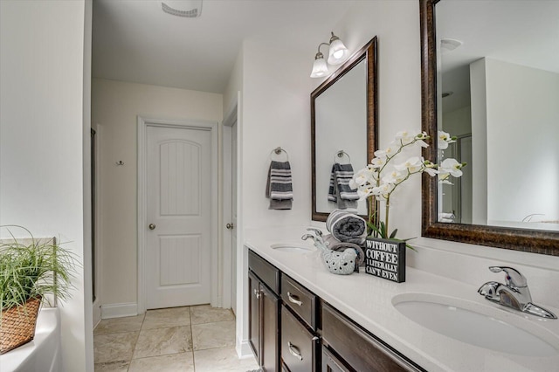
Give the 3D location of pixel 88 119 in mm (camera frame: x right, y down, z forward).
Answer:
(-1141, -399, 1750)

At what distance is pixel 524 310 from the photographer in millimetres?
792

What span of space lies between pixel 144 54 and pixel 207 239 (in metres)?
1.95

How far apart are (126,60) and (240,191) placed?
5.13ft

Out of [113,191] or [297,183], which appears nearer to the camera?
[297,183]

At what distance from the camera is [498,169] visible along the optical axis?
3.22 feet

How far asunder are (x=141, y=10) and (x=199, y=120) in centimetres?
147

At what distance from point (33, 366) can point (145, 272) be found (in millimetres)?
1868

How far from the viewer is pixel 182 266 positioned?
3262mm

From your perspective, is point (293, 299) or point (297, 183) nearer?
point (293, 299)

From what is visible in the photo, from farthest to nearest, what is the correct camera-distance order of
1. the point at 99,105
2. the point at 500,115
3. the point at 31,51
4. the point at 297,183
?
the point at 99,105, the point at 297,183, the point at 31,51, the point at 500,115

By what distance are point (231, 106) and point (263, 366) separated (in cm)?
211

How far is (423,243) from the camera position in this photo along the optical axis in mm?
1279

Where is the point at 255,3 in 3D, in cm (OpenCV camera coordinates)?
(-15, -114, 183)

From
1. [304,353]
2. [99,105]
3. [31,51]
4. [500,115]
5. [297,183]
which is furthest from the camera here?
[99,105]

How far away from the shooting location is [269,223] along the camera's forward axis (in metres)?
2.31

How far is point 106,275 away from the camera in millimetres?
2951

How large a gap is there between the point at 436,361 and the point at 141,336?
267 cm

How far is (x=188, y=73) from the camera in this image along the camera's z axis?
9.32ft

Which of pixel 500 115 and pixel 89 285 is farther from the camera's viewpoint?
pixel 89 285

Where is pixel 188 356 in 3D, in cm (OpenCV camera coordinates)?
(-70, 130, 224)

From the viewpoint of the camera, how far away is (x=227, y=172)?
10.6ft

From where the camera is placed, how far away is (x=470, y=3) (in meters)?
1.10
